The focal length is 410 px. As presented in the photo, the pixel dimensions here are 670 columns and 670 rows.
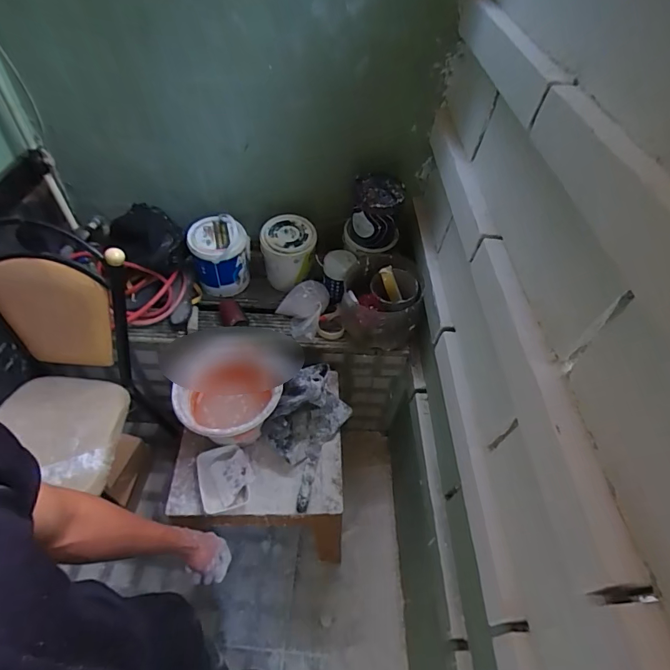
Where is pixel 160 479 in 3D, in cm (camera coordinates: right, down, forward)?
(-60.5, 50.1, 143.5)

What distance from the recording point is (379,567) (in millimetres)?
1335

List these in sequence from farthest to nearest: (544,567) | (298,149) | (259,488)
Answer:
1. (298,149)
2. (259,488)
3. (544,567)

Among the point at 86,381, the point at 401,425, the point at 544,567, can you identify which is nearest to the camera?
the point at 544,567

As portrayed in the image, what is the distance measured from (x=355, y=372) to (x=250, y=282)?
0.46m

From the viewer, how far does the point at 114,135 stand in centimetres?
132.5

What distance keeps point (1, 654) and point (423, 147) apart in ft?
4.12

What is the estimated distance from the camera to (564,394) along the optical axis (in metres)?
0.59

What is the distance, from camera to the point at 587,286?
24.16 inches

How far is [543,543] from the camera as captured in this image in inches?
25.96

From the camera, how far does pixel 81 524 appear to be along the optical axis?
44.1 cm

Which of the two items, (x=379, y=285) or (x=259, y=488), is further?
(x=379, y=285)

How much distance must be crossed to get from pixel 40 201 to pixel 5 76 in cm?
30.5

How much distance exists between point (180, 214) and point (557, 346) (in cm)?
130.2

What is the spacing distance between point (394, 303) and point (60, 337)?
892 mm

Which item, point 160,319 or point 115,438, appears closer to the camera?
point 115,438

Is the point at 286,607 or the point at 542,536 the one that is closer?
the point at 542,536

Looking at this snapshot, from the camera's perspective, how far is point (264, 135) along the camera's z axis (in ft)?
4.13

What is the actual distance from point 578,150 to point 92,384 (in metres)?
1.26

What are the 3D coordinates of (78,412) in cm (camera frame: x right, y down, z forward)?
(-68.8, 20.7, 111.2)

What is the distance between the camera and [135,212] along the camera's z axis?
1.32 metres

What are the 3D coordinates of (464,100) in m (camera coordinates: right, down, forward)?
(0.303, -0.548, 0.968)

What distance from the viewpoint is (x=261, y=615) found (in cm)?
126.7
